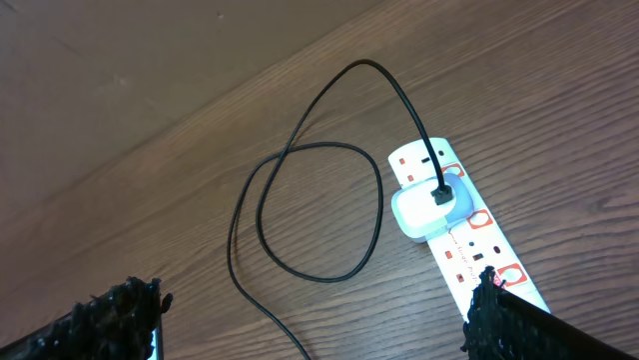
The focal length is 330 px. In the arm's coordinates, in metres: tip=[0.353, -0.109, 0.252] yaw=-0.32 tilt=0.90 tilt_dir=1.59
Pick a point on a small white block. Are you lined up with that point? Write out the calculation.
Small white block: at (424, 205)
Where the gripper would land if lowered straight down: (420, 310)
Gap right in the picture ~ 0.019 m
Gap up in the picture ~ 0.088 m
Picture right, in the arm's axes = (cos(yaw), sin(yaw)) = (cos(-0.32), sin(-0.32)) = (0.949, -0.315)
Picture up, in the arm's axes = (-sin(yaw), cos(yaw)) = (0.315, 0.949)
Move = gap right * picture right + gap up * picture up = 0.019 * (0.949, -0.315) + 0.088 * (0.315, 0.949) = (0.046, 0.078) m
Goal = tip + move = (0.353, -0.109) + (0.046, 0.078) = (0.399, -0.031) m
Length of the move = sqrt(0.046**2 + 0.078**2) = 0.091 m
Lined up (within 0.02 m)? 0.091 >= 0.02, so no
